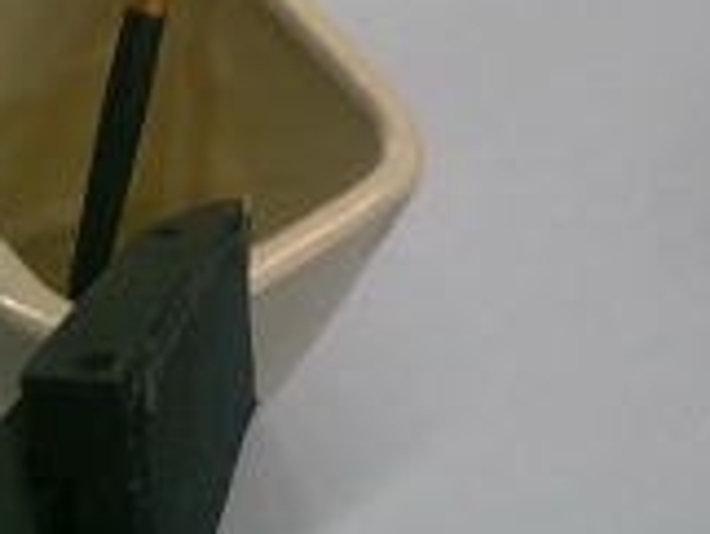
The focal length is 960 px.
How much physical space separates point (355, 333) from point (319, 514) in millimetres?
55

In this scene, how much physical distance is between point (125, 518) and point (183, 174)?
0.152 m

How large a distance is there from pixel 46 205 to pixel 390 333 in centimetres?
10.8

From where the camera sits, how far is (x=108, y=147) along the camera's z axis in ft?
0.603

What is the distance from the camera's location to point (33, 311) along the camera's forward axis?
0.129 meters

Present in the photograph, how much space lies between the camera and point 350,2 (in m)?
0.355

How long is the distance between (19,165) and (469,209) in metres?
0.158

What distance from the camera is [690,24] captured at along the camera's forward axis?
43.2 centimetres

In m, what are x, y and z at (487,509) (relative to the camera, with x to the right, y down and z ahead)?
(0.037, 0.067, 0.263)

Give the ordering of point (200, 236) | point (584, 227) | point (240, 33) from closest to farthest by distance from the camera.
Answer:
point (200, 236) → point (240, 33) → point (584, 227)

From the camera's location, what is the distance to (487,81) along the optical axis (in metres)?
0.359

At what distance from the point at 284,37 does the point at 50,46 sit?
4.6cm

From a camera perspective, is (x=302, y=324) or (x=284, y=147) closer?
(x=302, y=324)

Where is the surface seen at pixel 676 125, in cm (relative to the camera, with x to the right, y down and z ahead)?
(13.3, -5.8, 38.7)

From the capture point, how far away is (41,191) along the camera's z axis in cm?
21.4

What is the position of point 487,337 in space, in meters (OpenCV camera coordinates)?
(0.041, 0.022, 0.295)

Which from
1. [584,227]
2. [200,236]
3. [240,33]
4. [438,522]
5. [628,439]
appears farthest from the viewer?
[584,227]

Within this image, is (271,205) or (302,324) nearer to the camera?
(302,324)

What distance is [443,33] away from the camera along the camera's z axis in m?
0.365

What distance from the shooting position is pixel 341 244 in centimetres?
15.6

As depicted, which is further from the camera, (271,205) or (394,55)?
(394,55)

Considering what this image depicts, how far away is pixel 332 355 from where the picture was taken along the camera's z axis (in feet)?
0.892

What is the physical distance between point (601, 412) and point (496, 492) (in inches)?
1.97
